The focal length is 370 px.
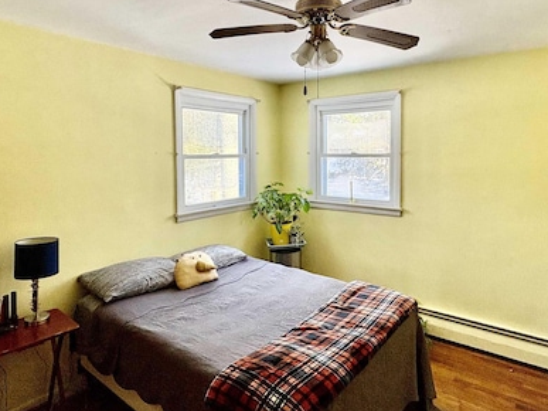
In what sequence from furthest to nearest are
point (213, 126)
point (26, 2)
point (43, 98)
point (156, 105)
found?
point (213, 126), point (156, 105), point (43, 98), point (26, 2)

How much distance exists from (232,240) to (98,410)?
5.81 ft

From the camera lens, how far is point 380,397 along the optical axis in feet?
6.52

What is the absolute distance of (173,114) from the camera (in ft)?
10.2

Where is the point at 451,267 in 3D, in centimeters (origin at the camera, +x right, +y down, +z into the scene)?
(157, 52, 324)

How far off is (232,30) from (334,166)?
2.42 metres

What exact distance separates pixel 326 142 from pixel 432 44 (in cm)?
157

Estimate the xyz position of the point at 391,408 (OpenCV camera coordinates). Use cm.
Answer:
(65, 109, 209)

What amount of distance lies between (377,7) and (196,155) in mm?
2407

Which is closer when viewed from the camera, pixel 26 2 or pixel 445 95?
pixel 26 2

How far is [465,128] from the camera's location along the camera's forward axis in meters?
2.99

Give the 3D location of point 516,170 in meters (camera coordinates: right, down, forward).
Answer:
(1.92, -0.29, 2.80)

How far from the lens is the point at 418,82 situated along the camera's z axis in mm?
3167

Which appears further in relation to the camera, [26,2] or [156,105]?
[156,105]

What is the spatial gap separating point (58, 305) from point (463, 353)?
10.1 feet

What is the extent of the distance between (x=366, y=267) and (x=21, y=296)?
9.33 feet

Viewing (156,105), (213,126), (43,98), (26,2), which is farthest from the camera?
(213,126)

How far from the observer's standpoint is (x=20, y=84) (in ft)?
7.48

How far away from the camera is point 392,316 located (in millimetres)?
2205

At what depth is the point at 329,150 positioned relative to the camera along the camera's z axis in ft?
12.9

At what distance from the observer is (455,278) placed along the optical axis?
3.22 metres

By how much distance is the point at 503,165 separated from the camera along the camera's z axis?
2855 mm

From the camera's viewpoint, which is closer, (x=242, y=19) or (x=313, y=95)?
(x=242, y=19)
